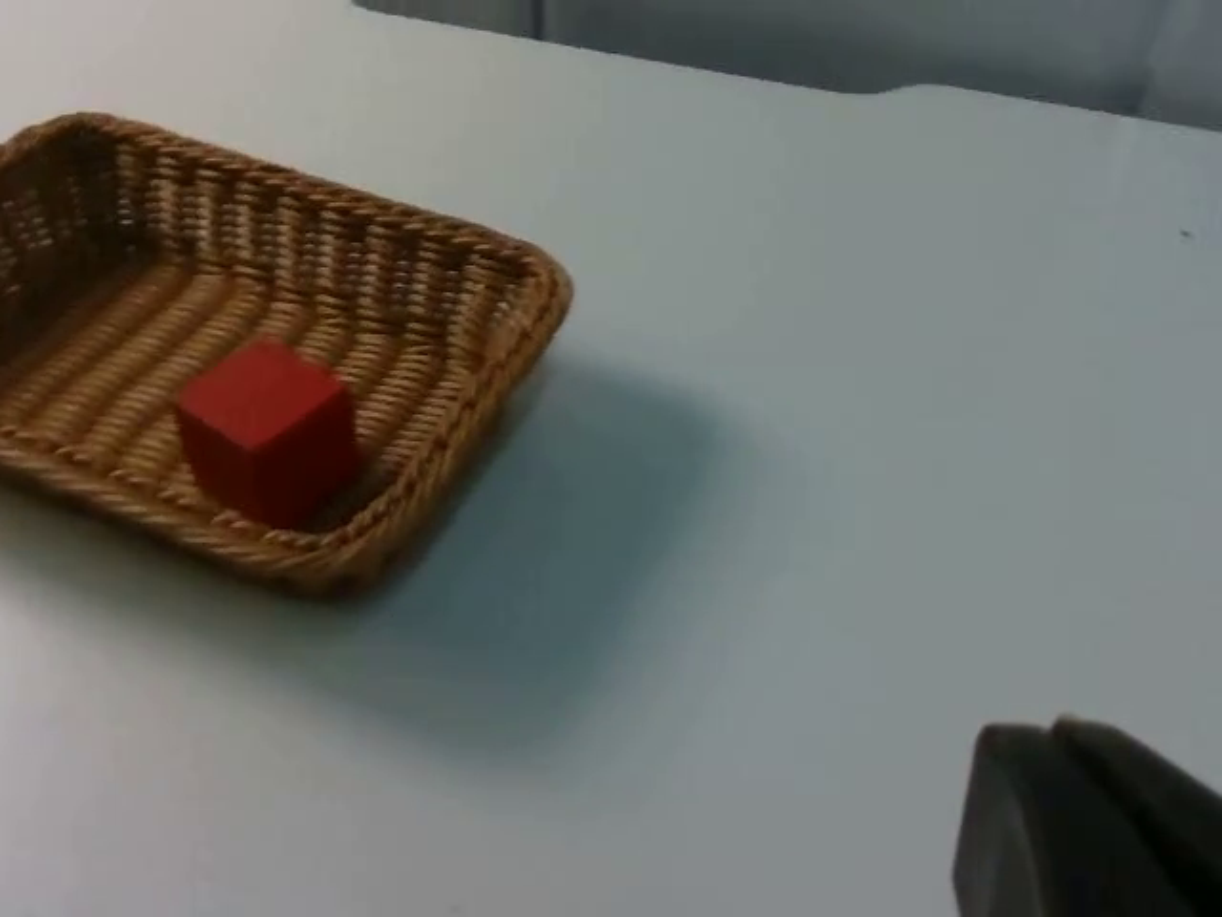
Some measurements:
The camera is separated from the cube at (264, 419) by 45.0 centimetres.
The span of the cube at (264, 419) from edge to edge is 7.1 centimetres.
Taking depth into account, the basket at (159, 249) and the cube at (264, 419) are 20.2 centimetres apart.
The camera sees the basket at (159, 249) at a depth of 59.9 centimetres.
